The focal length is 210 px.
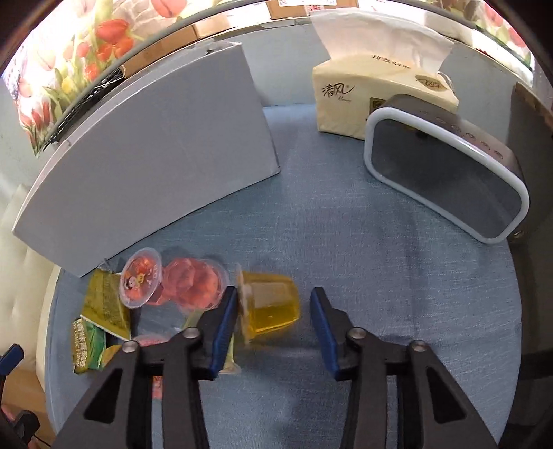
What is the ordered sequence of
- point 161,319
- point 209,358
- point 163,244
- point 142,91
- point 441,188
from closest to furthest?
point 209,358 < point 142,91 < point 441,188 < point 161,319 < point 163,244

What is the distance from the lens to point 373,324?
0.10 metres

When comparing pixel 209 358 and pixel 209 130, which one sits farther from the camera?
pixel 209 130

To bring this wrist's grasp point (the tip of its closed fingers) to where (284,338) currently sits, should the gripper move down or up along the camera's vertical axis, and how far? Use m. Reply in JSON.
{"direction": "down", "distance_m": 0.021}

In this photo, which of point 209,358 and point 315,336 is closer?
point 209,358

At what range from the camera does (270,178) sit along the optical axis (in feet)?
0.59

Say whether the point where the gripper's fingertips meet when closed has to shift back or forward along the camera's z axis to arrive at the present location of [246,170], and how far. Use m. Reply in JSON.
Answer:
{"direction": "forward", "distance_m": 0.038}

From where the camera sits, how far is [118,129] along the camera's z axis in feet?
0.32

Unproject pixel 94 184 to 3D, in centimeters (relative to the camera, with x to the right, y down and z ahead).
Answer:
(-13.7, -4.1, 11.6)

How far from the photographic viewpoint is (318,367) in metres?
0.10

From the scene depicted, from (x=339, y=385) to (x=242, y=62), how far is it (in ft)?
0.64

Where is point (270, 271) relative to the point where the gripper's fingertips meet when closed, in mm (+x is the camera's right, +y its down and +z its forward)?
(-3, -16, 7)

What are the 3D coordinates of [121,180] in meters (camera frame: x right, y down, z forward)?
(-0.114, -0.044, 0.126)

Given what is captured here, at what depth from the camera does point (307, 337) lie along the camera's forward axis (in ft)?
0.36

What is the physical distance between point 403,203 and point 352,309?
90mm

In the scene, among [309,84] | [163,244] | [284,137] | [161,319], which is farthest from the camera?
[309,84]

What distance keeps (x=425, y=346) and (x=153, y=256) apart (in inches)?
6.32

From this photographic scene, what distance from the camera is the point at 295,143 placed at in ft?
0.65

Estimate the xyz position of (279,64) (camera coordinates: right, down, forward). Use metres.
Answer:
(0.011, -0.290, 0.266)

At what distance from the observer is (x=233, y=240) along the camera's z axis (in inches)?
6.11

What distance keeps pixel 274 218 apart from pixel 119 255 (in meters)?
0.16

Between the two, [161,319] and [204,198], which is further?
[204,198]

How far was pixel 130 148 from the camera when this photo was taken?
11.2 centimetres

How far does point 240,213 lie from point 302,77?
0.29 m

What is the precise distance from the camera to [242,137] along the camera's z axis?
141mm

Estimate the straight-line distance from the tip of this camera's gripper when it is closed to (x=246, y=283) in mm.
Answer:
38
